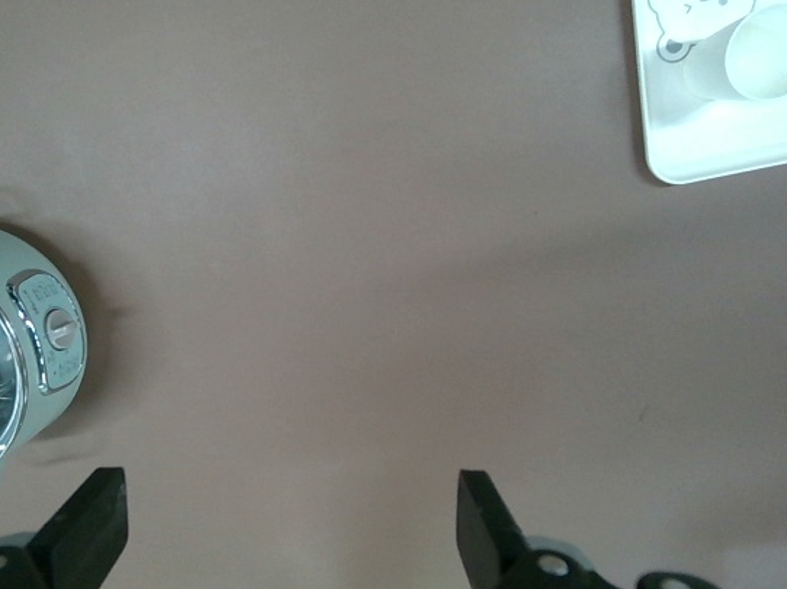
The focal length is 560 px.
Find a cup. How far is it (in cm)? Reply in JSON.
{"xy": [758, 55], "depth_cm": 46.3}
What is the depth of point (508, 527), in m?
0.121
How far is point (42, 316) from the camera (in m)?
0.532
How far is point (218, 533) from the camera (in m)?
0.679
